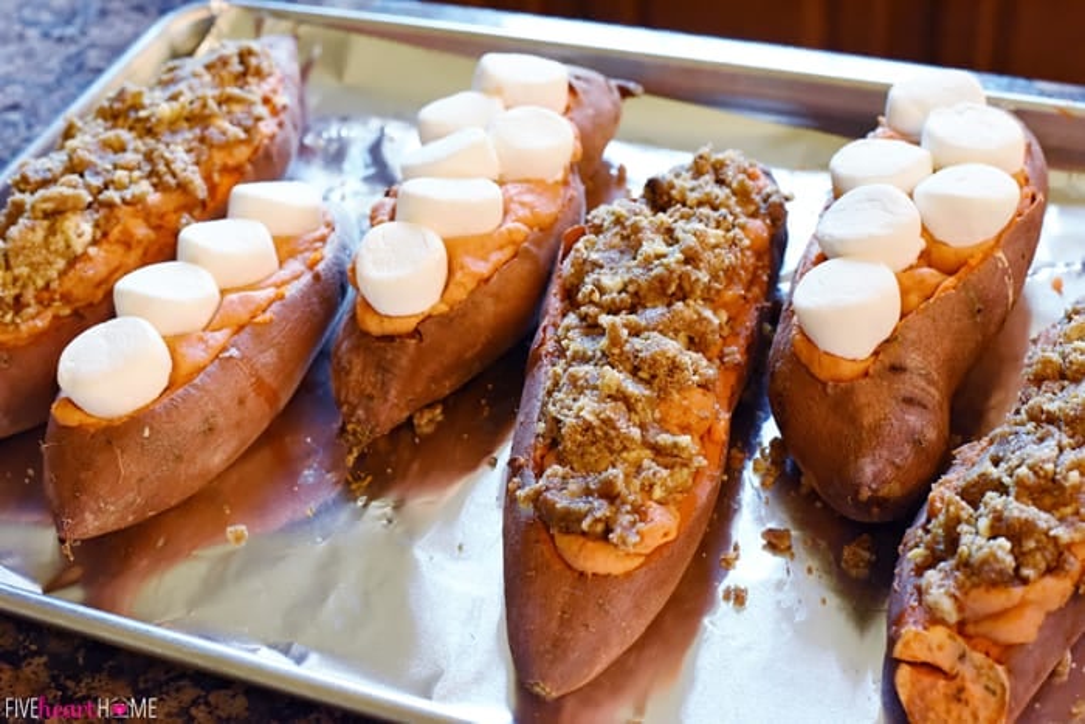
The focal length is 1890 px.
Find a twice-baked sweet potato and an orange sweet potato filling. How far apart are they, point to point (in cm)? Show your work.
Twice-baked sweet potato: at (630, 411), depth ≈ 45.6 cm
Orange sweet potato filling: at (681, 419), depth ≈ 46.0 cm
Offset in the image plane ≈ 1.3 cm
Depth offset = 46.0 − 45.6 = 0.4 cm
Straight-line distance = √(offset in the image plane² + depth offset²) = √(1.3² + 0.4²) = 1.4 cm
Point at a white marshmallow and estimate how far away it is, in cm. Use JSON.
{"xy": [115, 368], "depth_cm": 48.3}
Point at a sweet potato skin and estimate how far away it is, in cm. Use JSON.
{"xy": [572, 597], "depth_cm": 43.7}
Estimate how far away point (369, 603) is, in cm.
47.5
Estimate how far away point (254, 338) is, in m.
0.507
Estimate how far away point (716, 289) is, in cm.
48.5
